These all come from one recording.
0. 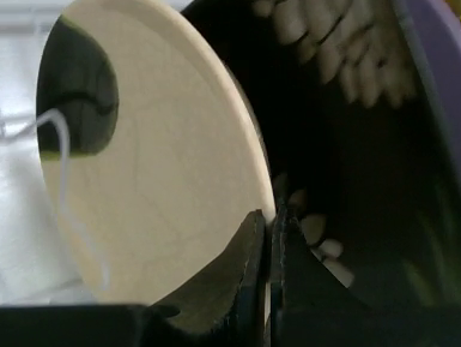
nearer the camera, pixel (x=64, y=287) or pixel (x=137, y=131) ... pixel (x=137, y=131)
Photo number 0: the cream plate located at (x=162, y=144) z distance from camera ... 7.1 inches
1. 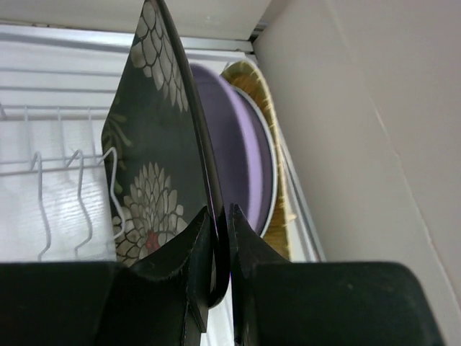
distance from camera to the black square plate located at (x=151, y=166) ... 8.7 inches
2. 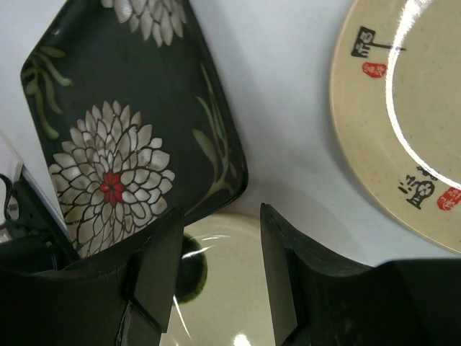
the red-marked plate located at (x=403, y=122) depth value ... 5.2 inches
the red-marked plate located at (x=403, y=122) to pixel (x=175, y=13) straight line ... 5.7 inches
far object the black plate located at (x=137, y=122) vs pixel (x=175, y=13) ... the black plate located at (x=137, y=122)
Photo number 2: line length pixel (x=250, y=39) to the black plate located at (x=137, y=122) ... 3.9 inches
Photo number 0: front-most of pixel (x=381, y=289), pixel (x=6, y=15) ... pixel (x=381, y=289)
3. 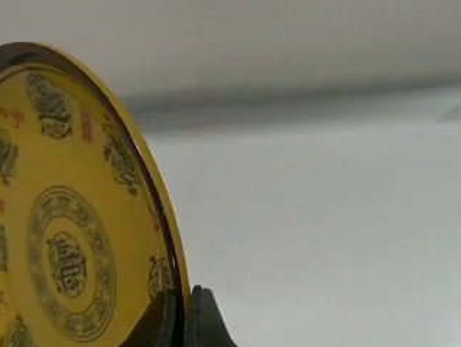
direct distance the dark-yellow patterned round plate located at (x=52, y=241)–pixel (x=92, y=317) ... 1.1 inches
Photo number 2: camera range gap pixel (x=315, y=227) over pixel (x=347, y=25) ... 1.1 inches
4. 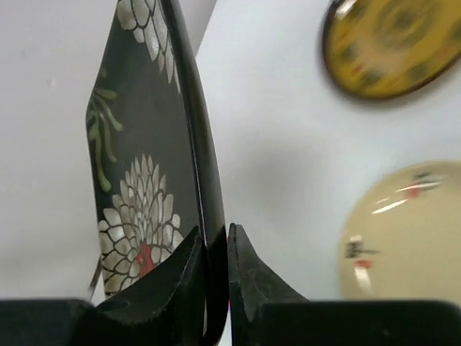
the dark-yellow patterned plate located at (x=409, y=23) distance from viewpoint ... 11.9 inches
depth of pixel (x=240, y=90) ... 18.7 inches
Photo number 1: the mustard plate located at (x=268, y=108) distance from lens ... 9.3 inches
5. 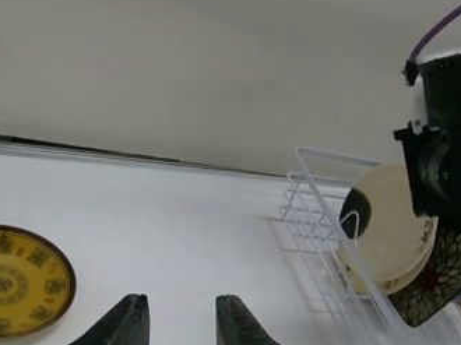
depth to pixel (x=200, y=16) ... 29.0 inches
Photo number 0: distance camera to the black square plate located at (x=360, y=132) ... 7.3 inches
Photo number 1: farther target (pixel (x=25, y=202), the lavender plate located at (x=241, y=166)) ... pixel (x=25, y=202)
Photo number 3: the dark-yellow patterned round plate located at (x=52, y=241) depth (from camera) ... 7.3 inches
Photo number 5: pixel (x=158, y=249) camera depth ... 25.6 inches
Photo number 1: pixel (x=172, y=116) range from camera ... 7.0 inches
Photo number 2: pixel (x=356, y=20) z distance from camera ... 5.1 inches
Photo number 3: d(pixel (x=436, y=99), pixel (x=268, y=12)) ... 6.5 inches
